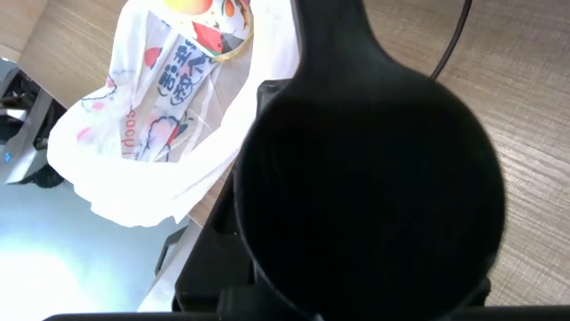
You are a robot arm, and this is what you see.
- farther target (pixel (x=199, y=68), pixel (x=113, y=170)): Pixel (x=199, y=68).
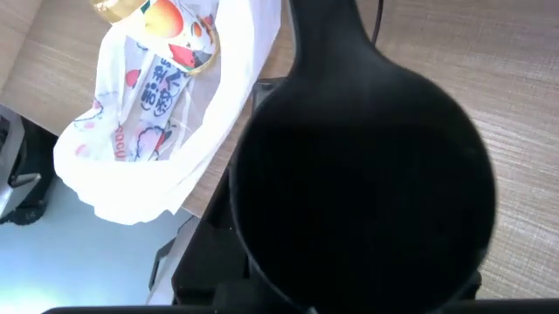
- farther target (pixel (x=126, y=55), pixel (x=423, y=43)): Pixel (x=126, y=55).
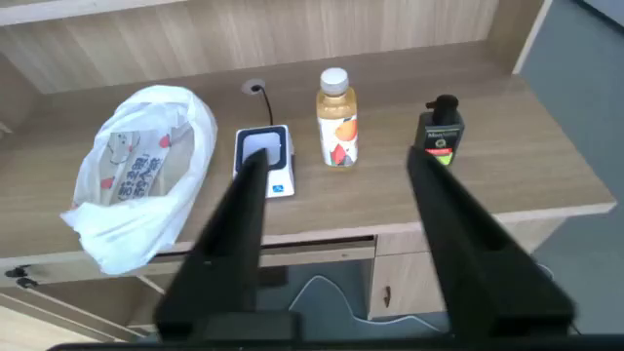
- farther target (pixel (x=129, y=87), pixel (x=528, y=151)): Pixel (x=129, y=87).
